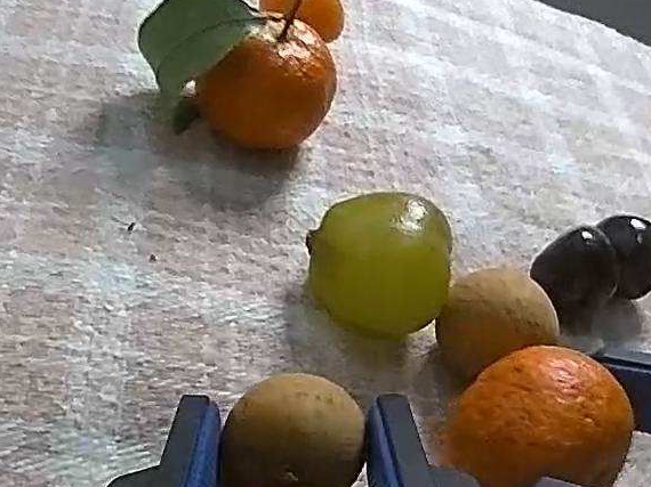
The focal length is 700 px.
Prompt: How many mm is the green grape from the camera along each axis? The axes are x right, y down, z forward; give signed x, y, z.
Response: (18, 3, 150)

